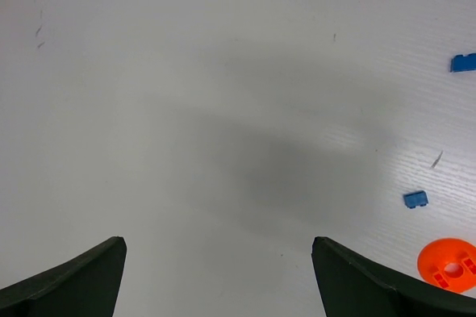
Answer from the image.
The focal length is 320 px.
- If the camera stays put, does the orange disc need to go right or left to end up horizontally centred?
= left
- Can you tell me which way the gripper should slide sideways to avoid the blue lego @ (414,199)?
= left
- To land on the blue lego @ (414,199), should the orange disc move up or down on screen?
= up
